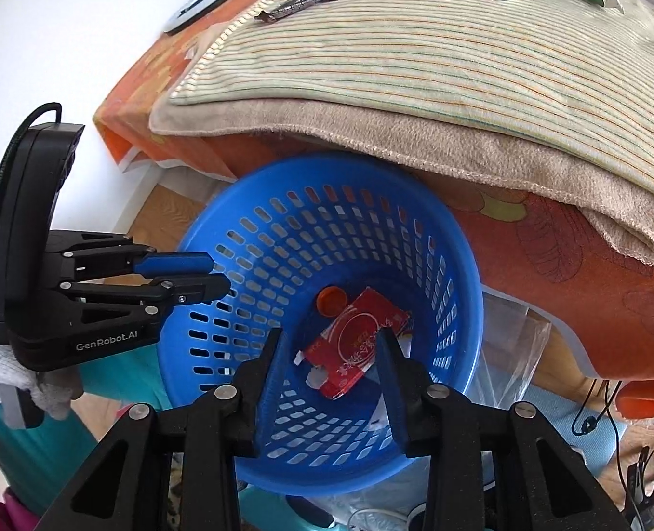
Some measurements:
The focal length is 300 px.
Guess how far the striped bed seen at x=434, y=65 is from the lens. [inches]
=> Its depth is about 5.5 inches.
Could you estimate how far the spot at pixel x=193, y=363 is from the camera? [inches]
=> Estimated at 9.3 inches.
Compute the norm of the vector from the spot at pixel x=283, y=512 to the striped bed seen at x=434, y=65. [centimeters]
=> 52.7 centimeters or so.
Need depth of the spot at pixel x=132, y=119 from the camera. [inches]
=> I'd estimate 13.8 inches.
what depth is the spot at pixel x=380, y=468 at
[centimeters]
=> It's roughly 13.5 centimeters from the lens.
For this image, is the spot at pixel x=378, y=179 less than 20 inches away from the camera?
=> yes
